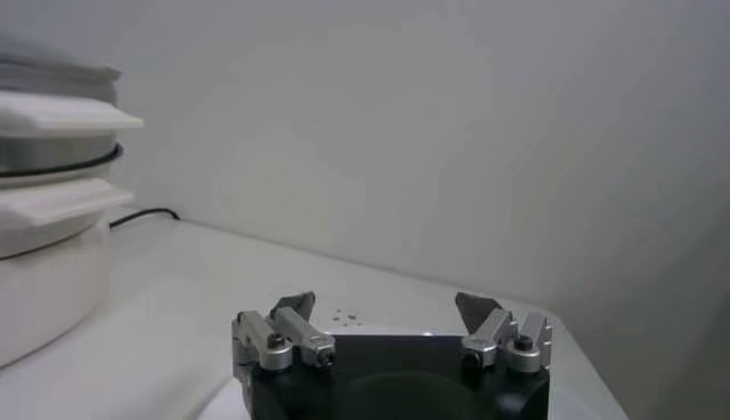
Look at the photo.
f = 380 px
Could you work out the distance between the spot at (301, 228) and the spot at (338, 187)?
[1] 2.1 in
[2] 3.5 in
2
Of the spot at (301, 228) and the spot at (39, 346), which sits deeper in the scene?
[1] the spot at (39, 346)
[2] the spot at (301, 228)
2
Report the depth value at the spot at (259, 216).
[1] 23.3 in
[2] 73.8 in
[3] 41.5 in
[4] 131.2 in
1
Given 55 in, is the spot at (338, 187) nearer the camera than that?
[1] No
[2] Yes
2
